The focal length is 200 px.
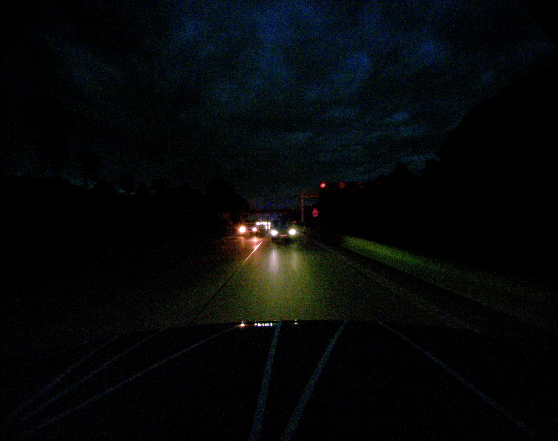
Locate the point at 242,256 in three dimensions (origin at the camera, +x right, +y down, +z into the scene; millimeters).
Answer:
(-1817, 1638, 9569)

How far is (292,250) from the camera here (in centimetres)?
1060

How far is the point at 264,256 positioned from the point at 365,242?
4.50 metres

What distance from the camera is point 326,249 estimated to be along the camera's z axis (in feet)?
35.4

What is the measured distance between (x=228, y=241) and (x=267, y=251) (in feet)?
24.3

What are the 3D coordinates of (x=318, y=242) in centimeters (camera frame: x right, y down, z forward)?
(267, 140, 1378)

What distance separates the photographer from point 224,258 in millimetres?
9007

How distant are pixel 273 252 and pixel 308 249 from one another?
76.5 inches

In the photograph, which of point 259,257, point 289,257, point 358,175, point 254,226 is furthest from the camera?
point 358,175

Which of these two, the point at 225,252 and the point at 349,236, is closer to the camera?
the point at 349,236

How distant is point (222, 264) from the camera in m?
7.74

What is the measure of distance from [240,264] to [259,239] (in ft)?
33.2

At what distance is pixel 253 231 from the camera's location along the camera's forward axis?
22633mm

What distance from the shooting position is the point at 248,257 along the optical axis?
9.21m

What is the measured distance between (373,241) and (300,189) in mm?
34219

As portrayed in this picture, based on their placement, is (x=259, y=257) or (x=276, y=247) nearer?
(x=259, y=257)

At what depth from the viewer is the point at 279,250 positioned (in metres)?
10.9

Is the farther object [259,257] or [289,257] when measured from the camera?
[259,257]

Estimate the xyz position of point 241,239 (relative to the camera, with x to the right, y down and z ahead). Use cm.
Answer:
(-370, 158, 1864)

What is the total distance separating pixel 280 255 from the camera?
9316mm

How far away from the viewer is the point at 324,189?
39089 millimetres

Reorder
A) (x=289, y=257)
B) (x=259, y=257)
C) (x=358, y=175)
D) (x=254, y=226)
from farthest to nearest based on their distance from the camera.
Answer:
(x=358, y=175)
(x=254, y=226)
(x=259, y=257)
(x=289, y=257)

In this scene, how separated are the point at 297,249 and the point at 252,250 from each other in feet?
8.53
